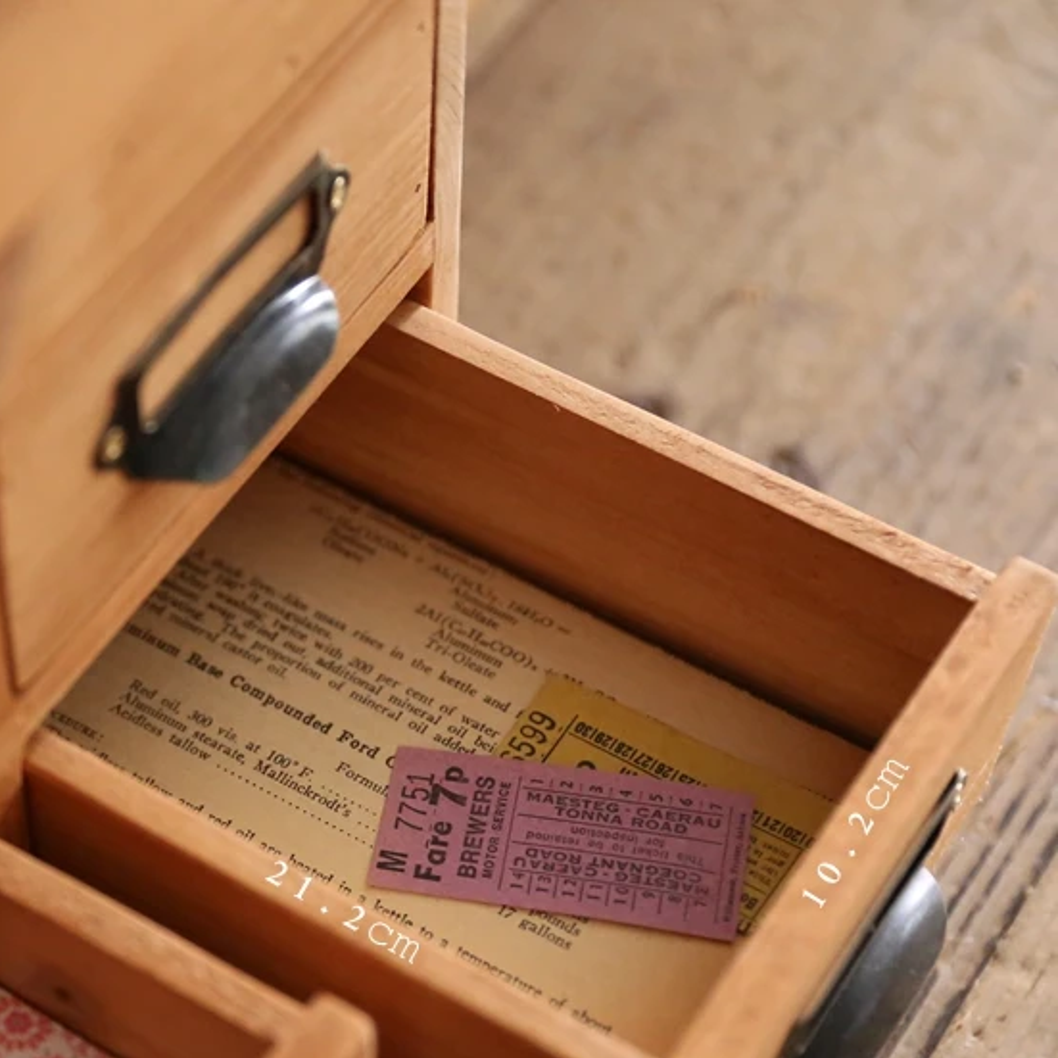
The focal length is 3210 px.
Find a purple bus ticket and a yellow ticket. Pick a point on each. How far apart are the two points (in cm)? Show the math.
Purple bus ticket: pixel (565, 840), depth ≈ 60.5 cm
Yellow ticket: pixel (674, 761), depth ≈ 61.9 cm
Gap across the image ≈ 2.7 cm
Depth gap = 61.9 - 60.5 = 1.4 cm
Total distance = √(gap across the image² + depth gap²) = √(2.7² + 1.4²) = 3.0 cm
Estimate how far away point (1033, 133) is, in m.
0.824
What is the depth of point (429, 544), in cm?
64.9
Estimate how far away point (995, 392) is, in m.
0.772
